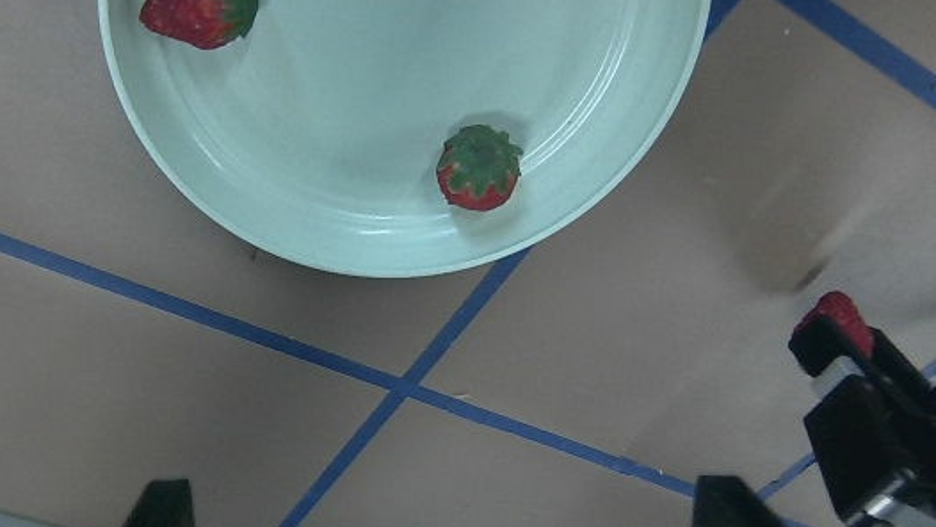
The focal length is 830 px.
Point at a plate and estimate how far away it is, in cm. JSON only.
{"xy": [527, 0], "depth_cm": 28.5}
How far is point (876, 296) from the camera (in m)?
0.391
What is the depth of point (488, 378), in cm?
41.2
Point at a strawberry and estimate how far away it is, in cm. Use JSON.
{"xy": [201, 0], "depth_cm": 25.3}
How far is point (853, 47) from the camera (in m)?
0.308
